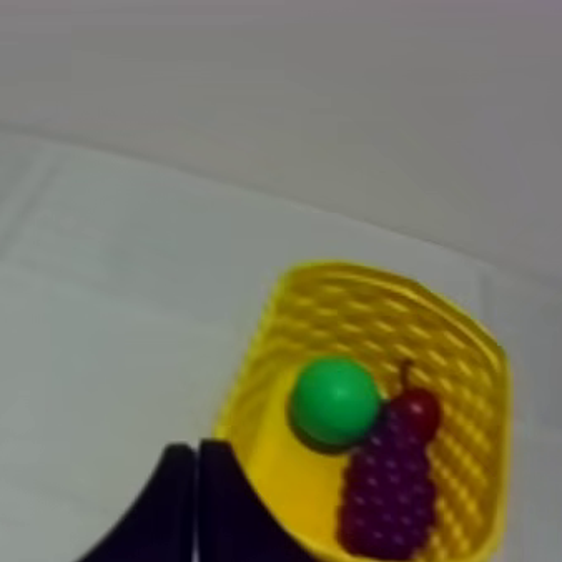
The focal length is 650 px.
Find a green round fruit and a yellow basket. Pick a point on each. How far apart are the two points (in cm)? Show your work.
Green round fruit: pixel (335, 399), depth ~ 44.3 cm
Yellow basket: pixel (388, 300), depth ~ 46.9 cm
Gap in the image plane ~ 8.3 cm
Depth gap = 46.9 - 44.3 = 2.6 cm
Straight-line distance = sqrt(gap in the image plane**2 + depth gap**2) = sqrt(8.3**2 + 2.6**2) = 8.7 cm
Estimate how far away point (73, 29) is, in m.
0.595
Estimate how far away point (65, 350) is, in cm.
49.2
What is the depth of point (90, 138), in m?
0.664
